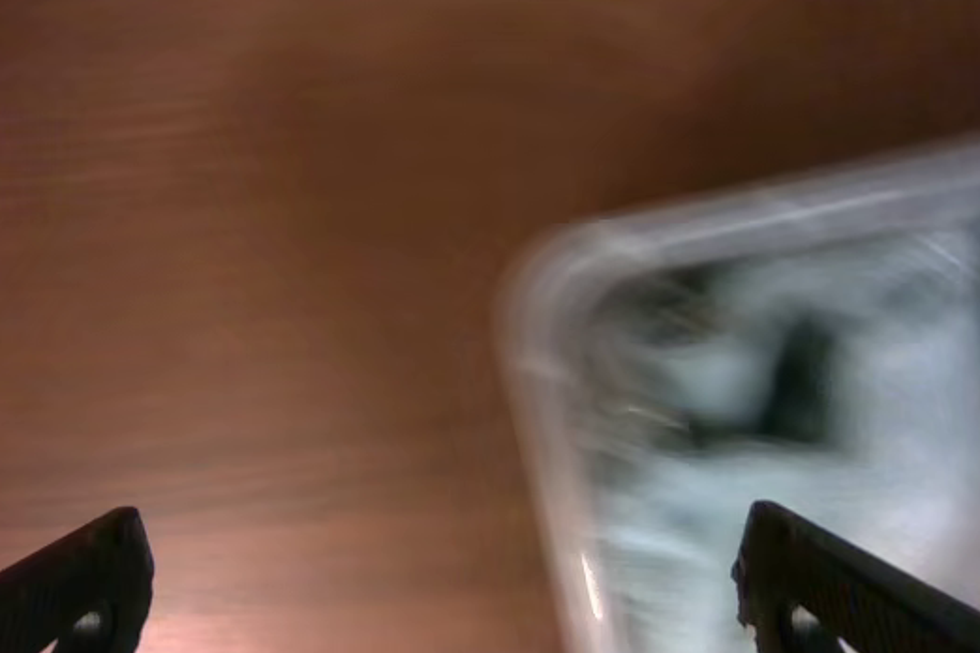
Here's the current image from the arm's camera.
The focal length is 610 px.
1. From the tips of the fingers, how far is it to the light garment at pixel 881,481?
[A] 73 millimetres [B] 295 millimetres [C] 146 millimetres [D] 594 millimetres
[B]
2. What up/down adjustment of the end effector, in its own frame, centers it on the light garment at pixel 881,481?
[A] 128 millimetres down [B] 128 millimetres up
[A]
